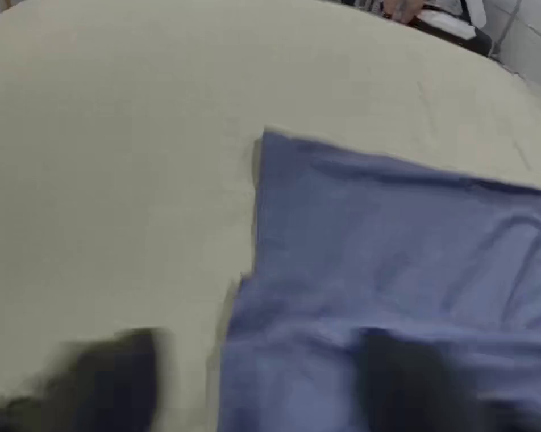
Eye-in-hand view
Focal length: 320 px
1. Need to know if point (137, 37) is further from the camera than point (330, 290). Yes or no?
Yes.
2. How much is the distance from point (269, 251) to point (349, 244) in mm?
68 millimetres.
3. Please give distance of point (303, 332) from point (137, 37). Answer in mm.
518 millimetres.
4. Estimate the true distance between point (373, 259) and point (532, 71). Answer in mm.
3298 millimetres.
